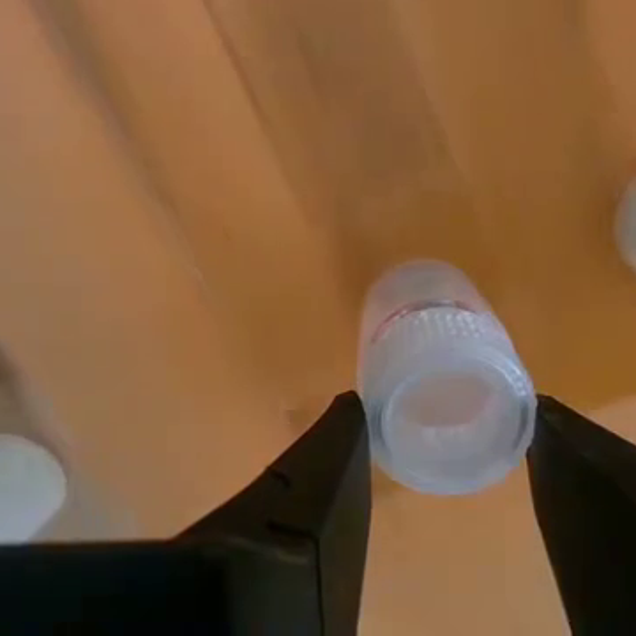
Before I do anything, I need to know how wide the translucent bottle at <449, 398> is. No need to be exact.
about 3 centimeters
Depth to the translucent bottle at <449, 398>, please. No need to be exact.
about 10 centimeters
